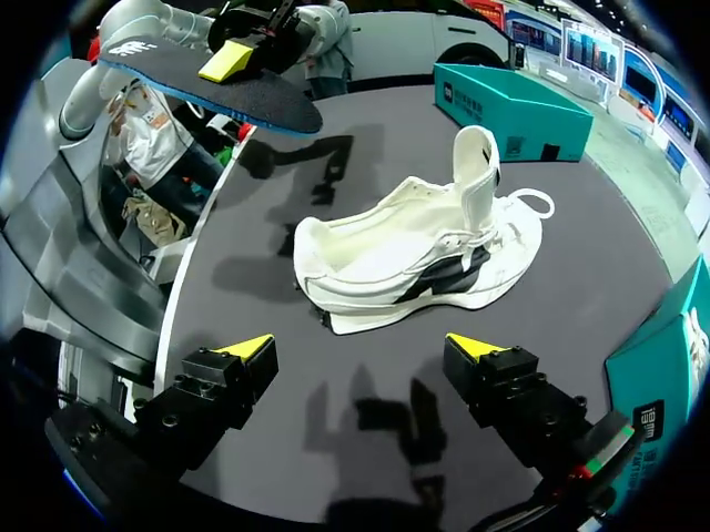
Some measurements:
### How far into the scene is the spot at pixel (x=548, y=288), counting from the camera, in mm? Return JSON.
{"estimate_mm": 225}

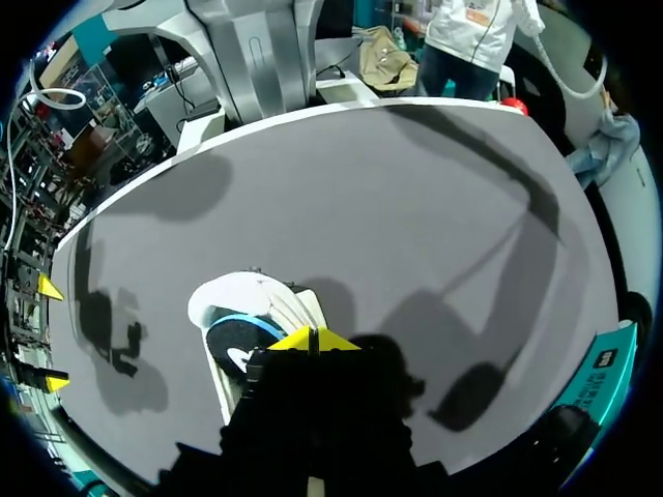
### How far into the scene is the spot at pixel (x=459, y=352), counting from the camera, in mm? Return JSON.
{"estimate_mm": 187}

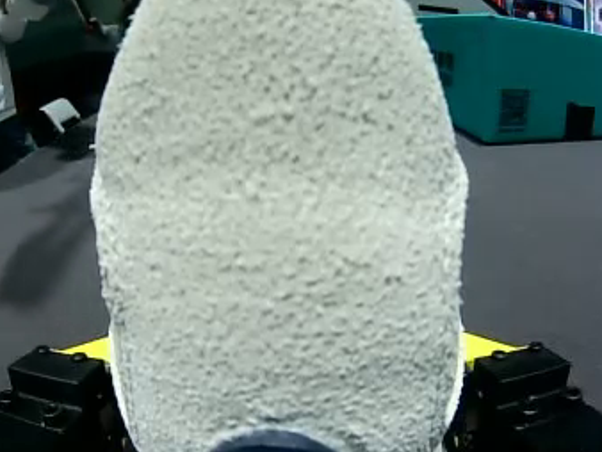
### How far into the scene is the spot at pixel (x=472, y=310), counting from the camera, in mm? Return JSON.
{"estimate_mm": 158}

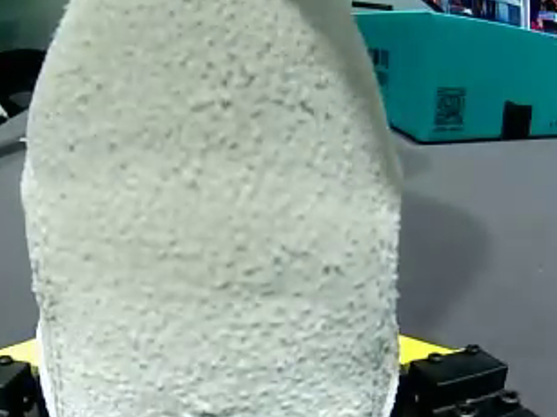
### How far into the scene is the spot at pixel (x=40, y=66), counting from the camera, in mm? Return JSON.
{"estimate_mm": 2111}

